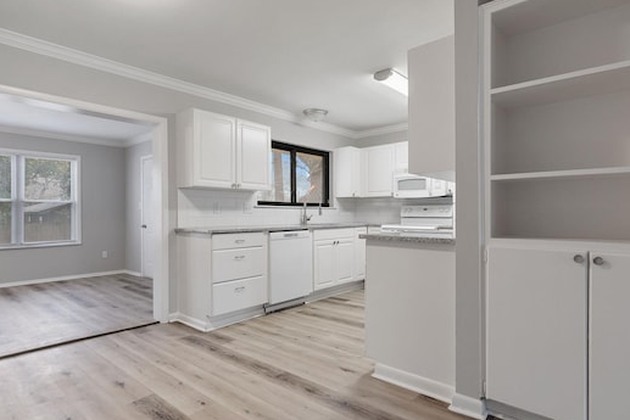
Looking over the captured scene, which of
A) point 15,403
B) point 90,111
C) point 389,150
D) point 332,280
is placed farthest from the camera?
point 389,150

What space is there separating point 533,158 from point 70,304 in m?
4.91

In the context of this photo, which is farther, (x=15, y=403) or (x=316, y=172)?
(x=316, y=172)

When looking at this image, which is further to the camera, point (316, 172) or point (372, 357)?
point (316, 172)

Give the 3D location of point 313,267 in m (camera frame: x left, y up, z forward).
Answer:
(0.01, -0.68, 4.28)

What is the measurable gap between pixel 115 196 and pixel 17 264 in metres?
1.79

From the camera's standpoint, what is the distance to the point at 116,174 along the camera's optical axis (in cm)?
671

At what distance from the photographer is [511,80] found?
2058 mm

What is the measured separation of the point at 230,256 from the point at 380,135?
3.41m

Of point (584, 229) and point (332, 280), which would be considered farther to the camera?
point (332, 280)

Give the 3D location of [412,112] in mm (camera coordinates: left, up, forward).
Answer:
(-594, 589, 2241)

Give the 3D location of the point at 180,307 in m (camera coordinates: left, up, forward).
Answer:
(1.34, -0.98, 3.63)

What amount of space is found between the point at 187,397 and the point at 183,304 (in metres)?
1.62

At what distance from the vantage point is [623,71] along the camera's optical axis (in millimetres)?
1546

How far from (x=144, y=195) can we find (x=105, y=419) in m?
5.05

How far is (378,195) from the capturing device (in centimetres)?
545

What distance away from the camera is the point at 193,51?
10.2ft

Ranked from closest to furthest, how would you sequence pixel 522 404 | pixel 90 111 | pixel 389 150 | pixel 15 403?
pixel 522 404, pixel 15 403, pixel 90 111, pixel 389 150

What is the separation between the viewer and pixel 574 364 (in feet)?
5.07

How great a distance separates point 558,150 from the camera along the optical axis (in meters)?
1.93

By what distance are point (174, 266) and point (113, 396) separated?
64.9 inches

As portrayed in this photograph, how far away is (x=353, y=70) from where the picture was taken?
3.50 m

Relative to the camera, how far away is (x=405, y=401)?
1.98 metres
